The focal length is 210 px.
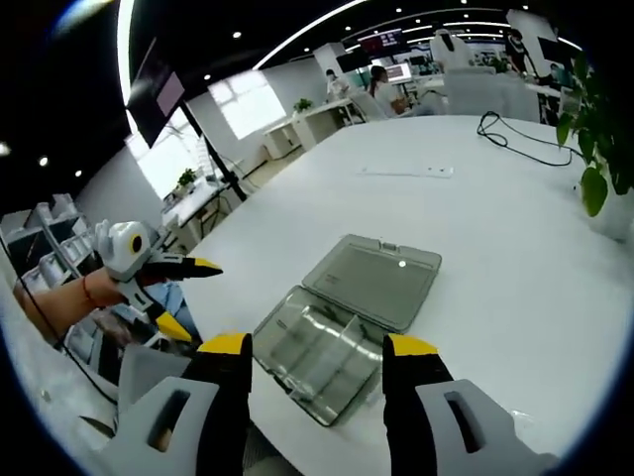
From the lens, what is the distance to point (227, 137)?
4.199 metres

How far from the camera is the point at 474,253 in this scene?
0.241 metres

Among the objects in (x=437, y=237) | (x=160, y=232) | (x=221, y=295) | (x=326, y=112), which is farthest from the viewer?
(x=326, y=112)

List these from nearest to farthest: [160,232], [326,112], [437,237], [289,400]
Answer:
[289,400], [437,237], [160,232], [326,112]

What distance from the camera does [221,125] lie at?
4.030m

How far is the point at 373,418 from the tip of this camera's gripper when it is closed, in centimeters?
13.6

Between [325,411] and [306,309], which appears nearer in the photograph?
[325,411]

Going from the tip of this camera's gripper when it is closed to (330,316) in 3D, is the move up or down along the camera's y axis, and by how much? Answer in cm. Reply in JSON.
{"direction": "down", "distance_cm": 4.0}

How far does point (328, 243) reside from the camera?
1.315 feet

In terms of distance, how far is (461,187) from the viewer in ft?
1.135

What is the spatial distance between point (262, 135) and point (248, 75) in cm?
185.6

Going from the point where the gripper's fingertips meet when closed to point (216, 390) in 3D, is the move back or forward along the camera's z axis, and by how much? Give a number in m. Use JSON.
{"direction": "back", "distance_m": 0.075}

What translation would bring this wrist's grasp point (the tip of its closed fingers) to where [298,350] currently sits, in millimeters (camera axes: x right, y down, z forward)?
(-29, 84, 131)

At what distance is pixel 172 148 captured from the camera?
11.424 ft

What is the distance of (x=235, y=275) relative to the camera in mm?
460

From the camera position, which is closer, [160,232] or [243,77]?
[160,232]

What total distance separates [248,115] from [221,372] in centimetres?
560.9

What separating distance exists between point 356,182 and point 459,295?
399 mm

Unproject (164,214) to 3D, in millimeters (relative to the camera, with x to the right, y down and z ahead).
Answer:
(-2264, -417, 2498)

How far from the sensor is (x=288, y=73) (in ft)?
15.016

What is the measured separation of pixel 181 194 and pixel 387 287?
326.0 centimetres

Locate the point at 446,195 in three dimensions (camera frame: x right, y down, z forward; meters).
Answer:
(0.254, -0.092, 0.350)

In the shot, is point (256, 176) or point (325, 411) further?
point (256, 176)

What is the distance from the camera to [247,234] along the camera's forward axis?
58.7cm

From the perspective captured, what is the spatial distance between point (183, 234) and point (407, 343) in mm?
3336

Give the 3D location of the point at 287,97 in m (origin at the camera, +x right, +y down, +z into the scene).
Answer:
(-0.826, -4.032, 4.785)

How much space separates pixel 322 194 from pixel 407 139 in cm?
39.1
